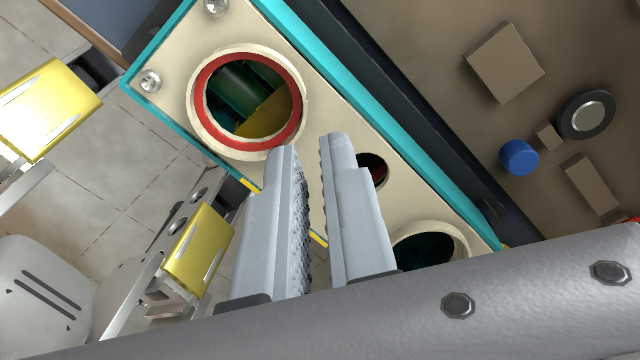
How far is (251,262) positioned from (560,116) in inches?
8.05

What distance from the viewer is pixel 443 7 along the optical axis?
201 millimetres

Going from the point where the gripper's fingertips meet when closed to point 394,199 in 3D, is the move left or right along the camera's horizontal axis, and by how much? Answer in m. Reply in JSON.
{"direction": "right", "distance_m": 0.039}

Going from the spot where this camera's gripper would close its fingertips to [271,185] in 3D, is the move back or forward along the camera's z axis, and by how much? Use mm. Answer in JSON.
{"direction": "back", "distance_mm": 27}

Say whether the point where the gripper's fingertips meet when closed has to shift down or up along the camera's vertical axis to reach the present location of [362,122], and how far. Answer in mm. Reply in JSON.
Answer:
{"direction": "up", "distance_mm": 19}

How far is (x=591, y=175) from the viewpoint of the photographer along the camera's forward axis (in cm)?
24.9

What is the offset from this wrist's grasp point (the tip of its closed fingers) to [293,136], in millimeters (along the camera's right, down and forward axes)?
(-9, -12, 24)

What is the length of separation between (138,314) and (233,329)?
5.658 ft

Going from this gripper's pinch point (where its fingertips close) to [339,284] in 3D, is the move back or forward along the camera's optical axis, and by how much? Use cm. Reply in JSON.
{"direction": "back", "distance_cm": 6.8}

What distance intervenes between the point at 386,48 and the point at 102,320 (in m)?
0.402

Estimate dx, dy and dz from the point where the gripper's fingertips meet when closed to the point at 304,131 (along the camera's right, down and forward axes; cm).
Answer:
(-0.4, -1.5, 2.8)

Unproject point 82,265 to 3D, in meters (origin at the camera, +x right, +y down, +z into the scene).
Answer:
(-0.831, 0.299, 1.426)

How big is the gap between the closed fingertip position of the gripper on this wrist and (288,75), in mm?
39

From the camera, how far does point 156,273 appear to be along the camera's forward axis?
0.477 m

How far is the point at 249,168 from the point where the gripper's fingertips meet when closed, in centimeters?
4.8

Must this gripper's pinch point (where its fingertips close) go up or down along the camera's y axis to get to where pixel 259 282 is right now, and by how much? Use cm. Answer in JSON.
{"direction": "down", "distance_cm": 2.9}

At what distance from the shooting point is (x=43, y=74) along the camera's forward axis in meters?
0.431

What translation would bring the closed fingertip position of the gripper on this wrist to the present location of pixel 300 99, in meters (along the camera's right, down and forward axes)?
(-0.006, -0.027, 0.018)

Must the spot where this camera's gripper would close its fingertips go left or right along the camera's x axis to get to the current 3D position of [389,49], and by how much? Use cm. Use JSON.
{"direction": "right", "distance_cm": 3.9}

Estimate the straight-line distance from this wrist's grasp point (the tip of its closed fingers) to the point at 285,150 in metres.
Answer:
0.013
